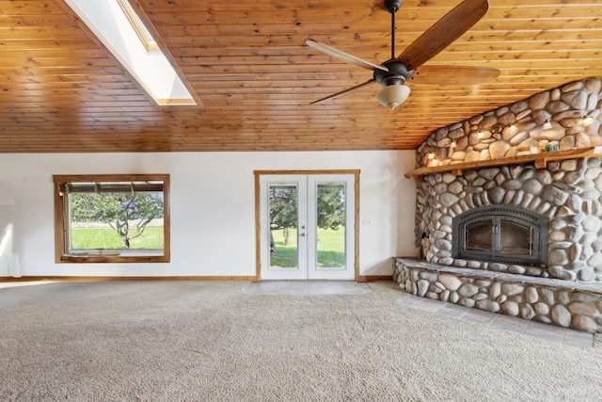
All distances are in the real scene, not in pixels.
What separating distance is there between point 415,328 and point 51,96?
5.13 meters

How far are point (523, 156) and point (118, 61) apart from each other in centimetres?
466

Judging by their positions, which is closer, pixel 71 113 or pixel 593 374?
pixel 593 374

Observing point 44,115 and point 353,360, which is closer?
point 353,360

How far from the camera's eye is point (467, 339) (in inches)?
106

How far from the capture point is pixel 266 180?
4.89 m

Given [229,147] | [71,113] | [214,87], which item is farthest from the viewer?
[229,147]

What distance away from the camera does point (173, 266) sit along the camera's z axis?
16.1ft

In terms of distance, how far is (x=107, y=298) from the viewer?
12.9 ft

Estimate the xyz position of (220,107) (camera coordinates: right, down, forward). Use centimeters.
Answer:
(-107, -124, 349)

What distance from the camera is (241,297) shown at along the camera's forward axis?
13.0 ft

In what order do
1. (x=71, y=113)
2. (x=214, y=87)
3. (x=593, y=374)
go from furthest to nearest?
(x=71, y=113)
(x=214, y=87)
(x=593, y=374)

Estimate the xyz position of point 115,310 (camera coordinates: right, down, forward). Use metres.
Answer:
(-2.47, 1.45, 3.49)

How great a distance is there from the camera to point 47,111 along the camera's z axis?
357cm

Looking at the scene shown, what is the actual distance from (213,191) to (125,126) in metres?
1.68

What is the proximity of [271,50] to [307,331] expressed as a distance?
2920 mm

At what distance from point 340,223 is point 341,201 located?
0.42 metres

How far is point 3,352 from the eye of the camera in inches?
98.7

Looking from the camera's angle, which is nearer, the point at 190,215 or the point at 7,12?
the point at 7,12

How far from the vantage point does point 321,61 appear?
2660 mm

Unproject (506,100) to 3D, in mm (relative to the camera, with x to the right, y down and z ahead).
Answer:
(2631, -1289, 3361)

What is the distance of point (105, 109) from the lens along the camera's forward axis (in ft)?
11.5

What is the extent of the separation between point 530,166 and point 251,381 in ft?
13.1
